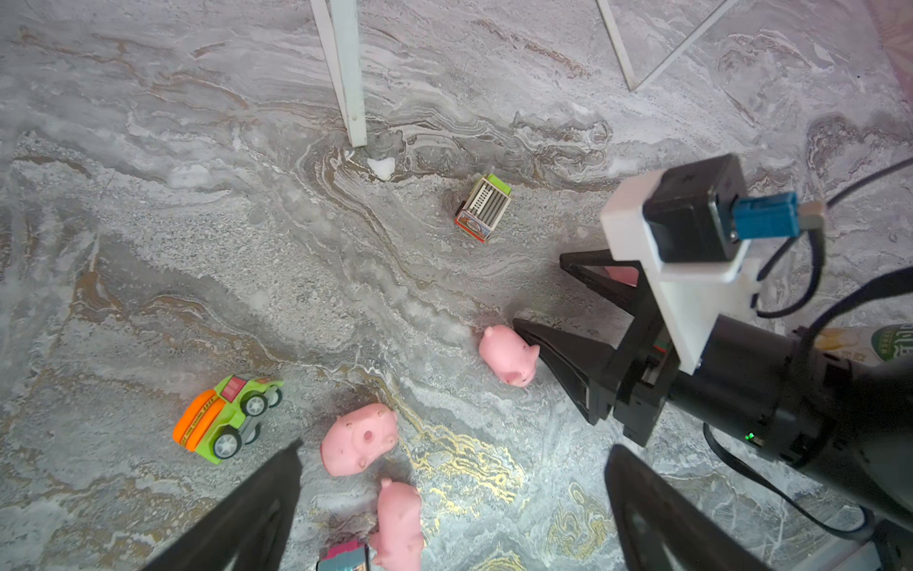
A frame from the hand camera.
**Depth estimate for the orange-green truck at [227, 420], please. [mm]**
~177 mm

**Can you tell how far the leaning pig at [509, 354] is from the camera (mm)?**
~222 mm

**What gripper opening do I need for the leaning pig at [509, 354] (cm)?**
~3.1 cm

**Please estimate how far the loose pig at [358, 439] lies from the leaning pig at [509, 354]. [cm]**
~10.8 cm

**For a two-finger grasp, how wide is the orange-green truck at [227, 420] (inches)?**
~1.5 in

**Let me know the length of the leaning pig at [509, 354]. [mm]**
~44 mm

